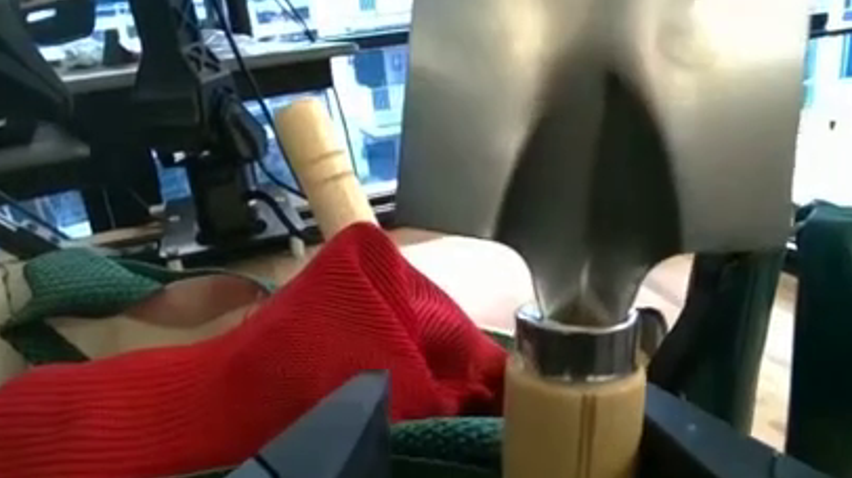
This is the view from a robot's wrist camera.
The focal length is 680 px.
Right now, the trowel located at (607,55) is 5.5 cm from the gripper tips.
